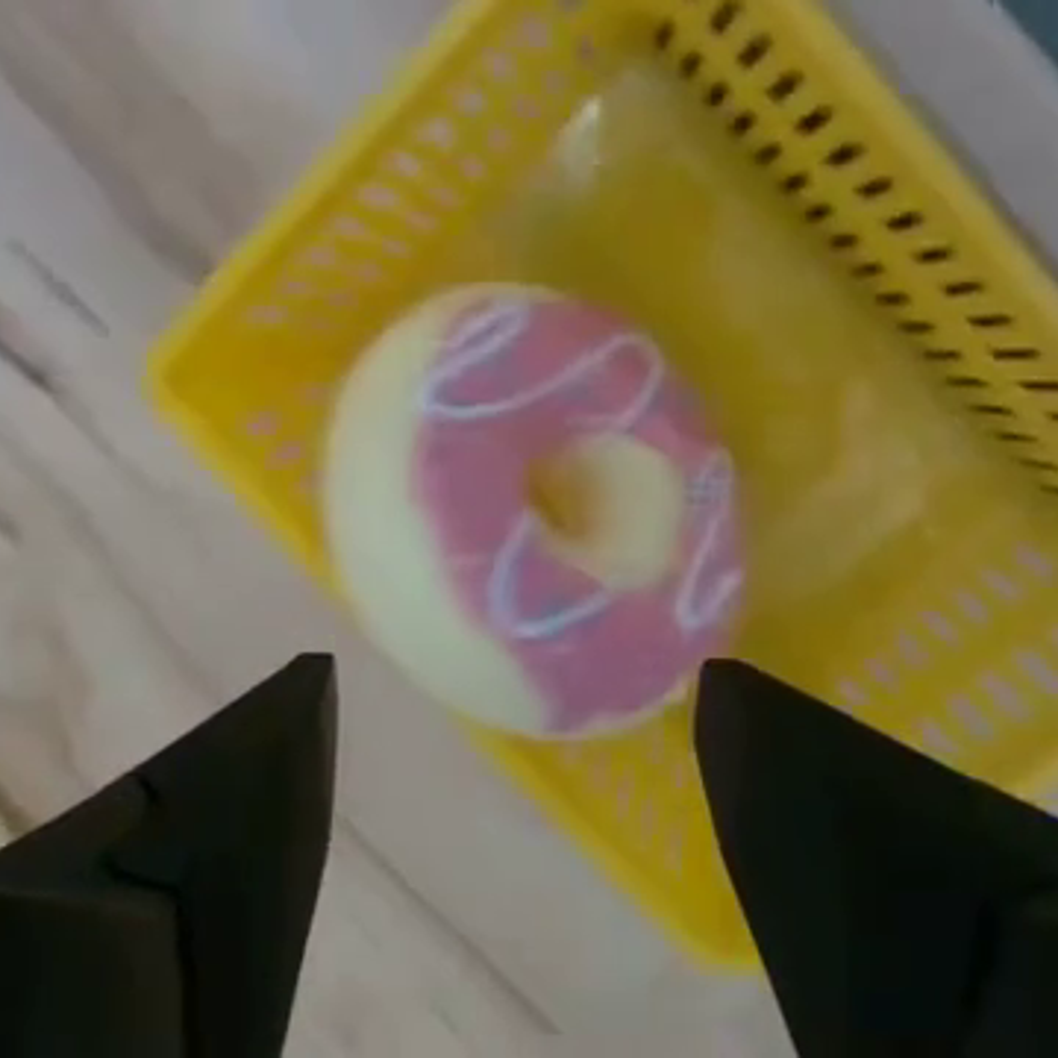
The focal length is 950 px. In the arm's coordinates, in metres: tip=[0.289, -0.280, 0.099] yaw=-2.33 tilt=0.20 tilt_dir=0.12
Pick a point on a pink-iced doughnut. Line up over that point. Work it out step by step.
Pink-iced doughnut: at (539, 542)
Where the gripper would land: (539, 596)
Error right in the picture ≈ -0.001 m
Error up in the picture ≈ 0.008 m
Picture right, in the arm's axes = (cos(yaw), sin(yaw)) = (cos(-2.33), sin(-2.33)) = (-0.688, -0.725)
Picture up, in the arm's axes = (-sin(yaw), cos(yaw)) = (0.725, -0.688)
Move = error right * picture right + error up * picture up = -0.001 * (-0.688, -0.725) + 0.008 * (0.725, -0.688) = (0.006, -0.005) m
Goal = tip + move = (0.289, -0.280) + (0.006, -0.005) = (0.295, -0.285) m
Distance to move = sqrt(0.006^2 + (-0.005)^2) = 0.008 m
Already lined up (within 0.02 m)? 0.008 < 0.02, so yes
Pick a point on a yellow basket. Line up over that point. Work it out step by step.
Yellow basket: at (959, 504)
Where the gripper would land: (539, 596)
Error right in the picture ≈ 0.083 m
Error up in the picture ≈ 0.004 m
Picture right, in the arm's axes = (cos(yaw), sin(yaw)) = (cos(-2.33), sin(-2.33)) = (-0.688, -0.725)
Picture up, in the arm's axes = (-sin(yaw), cos(yaw)) = (0.725, -0.688)
Move = error right * picture right + error up * picture up = 0.083 * (-0.688, -0.725) + 0.004 * (0.725, -0.688) = (-0.054, -0.063) m
Goal = tip + move = (0.289, -0.280) + (-0.054, -0.063) = (0.235, -0.343) m
Distance to move = sqrt((-0.054)^2 + (-0.063)^2) = 0.083 m
Already lined up (within 0.02 m)? 0.083 >= 0.02, so no
